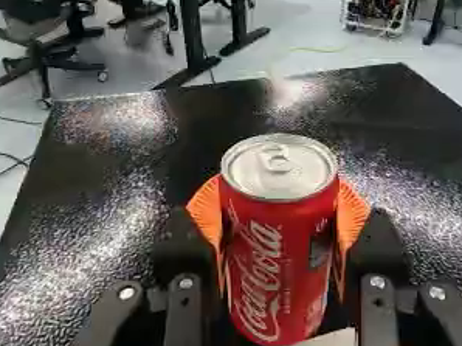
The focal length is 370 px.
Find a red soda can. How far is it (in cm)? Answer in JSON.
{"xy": [279, 281], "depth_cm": 18.1}
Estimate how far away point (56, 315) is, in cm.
23.2
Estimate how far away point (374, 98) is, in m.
0.464
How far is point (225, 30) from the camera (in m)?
2.978
